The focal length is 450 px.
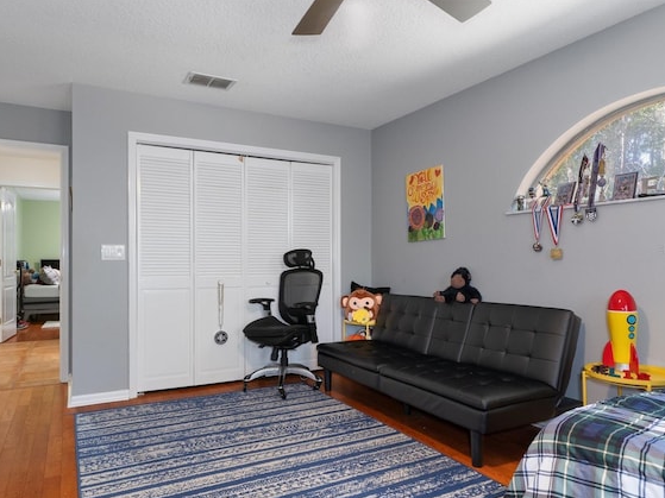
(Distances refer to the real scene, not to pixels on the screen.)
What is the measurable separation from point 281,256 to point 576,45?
2903 millimetres

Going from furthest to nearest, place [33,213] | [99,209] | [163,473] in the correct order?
1. [33,213]
2. [99,209]
3. [163,473]

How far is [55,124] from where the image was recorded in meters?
4.12

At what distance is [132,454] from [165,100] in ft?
9.25

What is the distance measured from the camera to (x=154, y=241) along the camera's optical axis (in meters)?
3.86

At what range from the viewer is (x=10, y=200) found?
272 inches

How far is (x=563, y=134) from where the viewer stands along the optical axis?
118 inches

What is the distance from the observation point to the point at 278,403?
3537 mm

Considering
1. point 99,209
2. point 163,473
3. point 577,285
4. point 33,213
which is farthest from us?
point 33,213

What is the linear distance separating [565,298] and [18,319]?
28.3 ft

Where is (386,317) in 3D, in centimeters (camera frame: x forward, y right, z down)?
(406, 48, 62)

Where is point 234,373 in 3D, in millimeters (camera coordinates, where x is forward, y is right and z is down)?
(4209, -912, 1166)

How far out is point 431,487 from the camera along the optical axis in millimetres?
2232

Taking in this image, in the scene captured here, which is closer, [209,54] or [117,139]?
[209,54]

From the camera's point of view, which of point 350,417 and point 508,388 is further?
point 350,417

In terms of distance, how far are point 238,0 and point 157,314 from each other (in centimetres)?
259

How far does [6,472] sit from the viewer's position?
2.39 metres

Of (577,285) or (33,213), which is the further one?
(33,213)

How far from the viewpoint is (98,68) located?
3.26 meters

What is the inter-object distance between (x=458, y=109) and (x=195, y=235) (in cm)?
252

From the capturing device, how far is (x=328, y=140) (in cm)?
470

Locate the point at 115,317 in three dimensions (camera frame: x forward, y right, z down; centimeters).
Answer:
(365, -177, 56)

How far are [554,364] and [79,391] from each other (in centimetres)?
341
